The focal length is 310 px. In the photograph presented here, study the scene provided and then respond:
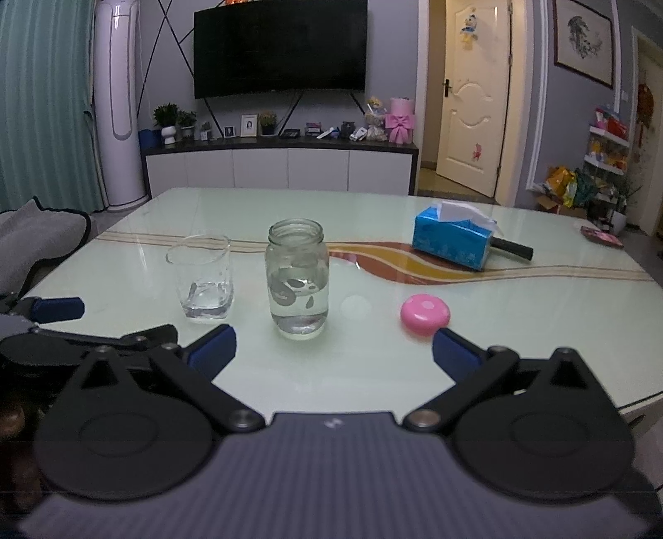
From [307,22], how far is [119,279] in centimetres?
190.7

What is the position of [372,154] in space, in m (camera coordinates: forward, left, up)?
(1.739, -0.235, 0.602)

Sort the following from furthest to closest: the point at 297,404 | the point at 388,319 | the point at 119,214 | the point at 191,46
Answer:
the point at 119,214 > the point at 191,46 > the point at 388,319 > the point at 297,404

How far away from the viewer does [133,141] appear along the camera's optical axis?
1925 mm

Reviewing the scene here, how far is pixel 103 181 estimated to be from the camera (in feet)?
6.429

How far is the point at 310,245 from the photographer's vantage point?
30.3cm

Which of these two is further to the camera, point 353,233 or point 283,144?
point 283,144

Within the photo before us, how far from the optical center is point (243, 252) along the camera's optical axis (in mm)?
528

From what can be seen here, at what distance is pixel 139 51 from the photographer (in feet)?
5.761

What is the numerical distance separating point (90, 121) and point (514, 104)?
128.22 inches

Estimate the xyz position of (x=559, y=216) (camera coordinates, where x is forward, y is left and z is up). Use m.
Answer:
(0.762, -0.701, 0.126)

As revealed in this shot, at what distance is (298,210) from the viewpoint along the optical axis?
699 millimetres

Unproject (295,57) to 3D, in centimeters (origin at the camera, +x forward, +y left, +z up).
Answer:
(168.4, 23.8, 128.5)

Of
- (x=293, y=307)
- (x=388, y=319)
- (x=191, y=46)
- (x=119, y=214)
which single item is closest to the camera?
(x=293, y=307)

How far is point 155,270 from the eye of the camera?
47.0 cm

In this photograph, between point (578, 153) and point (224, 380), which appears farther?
point (578, 153)

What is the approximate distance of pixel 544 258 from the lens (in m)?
0.534

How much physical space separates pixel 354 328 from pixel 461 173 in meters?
2.630

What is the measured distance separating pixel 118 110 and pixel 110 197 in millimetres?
717

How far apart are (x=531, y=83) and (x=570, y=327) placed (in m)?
2.150

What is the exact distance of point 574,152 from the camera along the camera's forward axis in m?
1.784

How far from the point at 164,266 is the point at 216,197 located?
34.3cm

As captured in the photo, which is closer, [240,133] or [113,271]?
[113,271]
